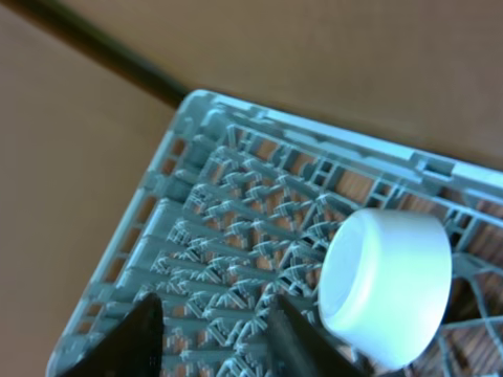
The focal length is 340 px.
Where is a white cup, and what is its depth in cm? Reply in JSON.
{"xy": [386, 279], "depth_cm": 23.4}
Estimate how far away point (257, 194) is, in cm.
44.2
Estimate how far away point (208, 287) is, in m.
0.449
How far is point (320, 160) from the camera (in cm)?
40.0
